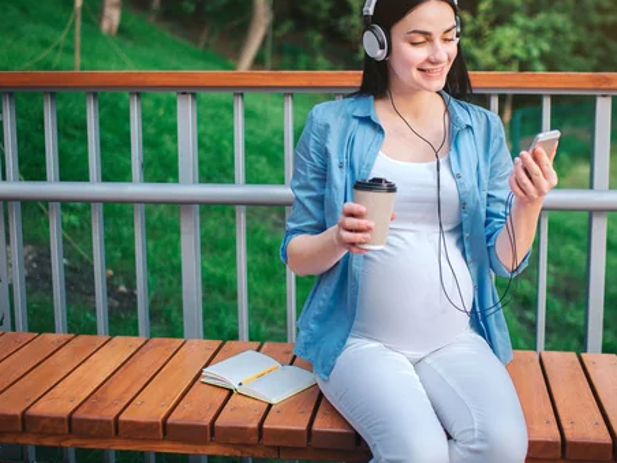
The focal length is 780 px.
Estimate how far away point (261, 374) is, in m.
2.05
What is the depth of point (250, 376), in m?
2.03
